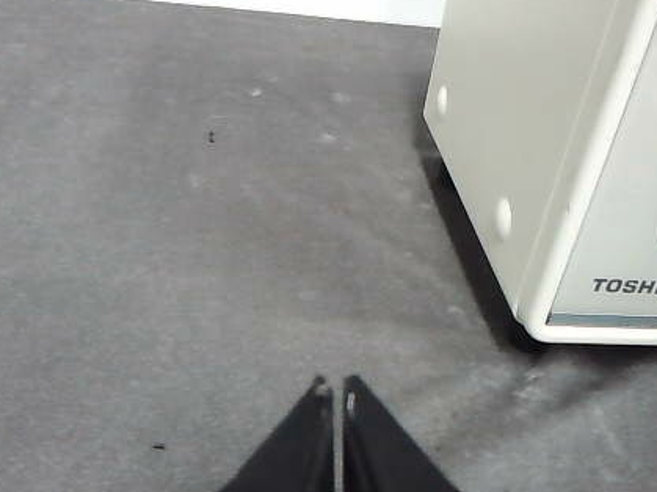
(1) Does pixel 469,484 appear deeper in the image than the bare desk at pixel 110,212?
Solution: nope
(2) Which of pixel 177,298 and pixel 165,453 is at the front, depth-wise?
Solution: pixel 165,453
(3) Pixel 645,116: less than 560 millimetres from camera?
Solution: yep
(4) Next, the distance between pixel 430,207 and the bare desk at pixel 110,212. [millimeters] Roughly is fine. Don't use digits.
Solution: one hundred seventy-eight millimetres
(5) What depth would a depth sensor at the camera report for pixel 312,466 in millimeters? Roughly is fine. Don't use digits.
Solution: eighty-nine millimetres
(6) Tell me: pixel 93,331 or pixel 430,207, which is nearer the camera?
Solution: pixel 93,331
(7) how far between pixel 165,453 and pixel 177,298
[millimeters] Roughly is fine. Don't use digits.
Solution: eighty-six millimetres
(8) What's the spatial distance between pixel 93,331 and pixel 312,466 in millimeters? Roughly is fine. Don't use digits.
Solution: two hundred thirty-one millimetres
